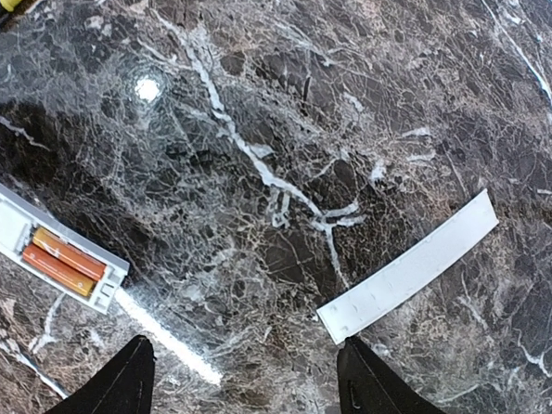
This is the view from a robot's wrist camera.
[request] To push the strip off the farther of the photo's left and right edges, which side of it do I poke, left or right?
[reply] right
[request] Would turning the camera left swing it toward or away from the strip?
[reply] away from
